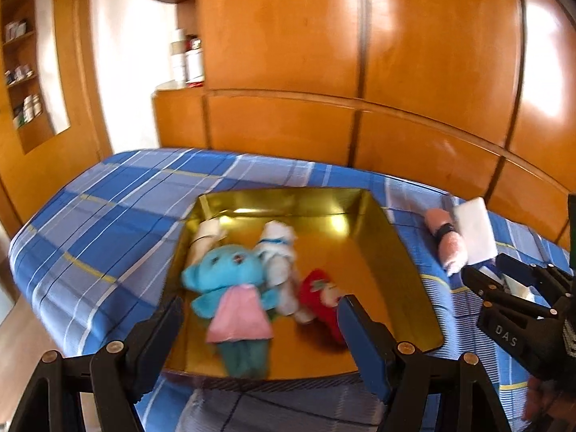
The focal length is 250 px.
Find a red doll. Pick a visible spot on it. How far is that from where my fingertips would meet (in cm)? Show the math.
Where the fingertips would meet: at (259, 294), depth: about 13.1 cm
Red doll: at (320, 296), depth: about 22.2 cm
Forward = object depth - fingertip depth = 22.2 - 13.1 = 9.1 cm
Right of the fingertips: about 5.7 cm
Down from the fingertips: about 2.8 cm
Distance = sqrt(forward^2 + right^2 + down^2) = sqrt(9.1^2 + 5.7^2 + 2.8^2) = 11.1 cm
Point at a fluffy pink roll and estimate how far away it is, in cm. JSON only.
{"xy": [452, 249], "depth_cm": 27.3}
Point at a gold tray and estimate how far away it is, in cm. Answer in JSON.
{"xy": [345, 234], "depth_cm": 35.5}
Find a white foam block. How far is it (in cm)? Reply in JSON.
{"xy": [472, 222], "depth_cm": 27.1}
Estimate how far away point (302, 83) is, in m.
0.453
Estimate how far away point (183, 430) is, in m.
0.161
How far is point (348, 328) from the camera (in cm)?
9.6
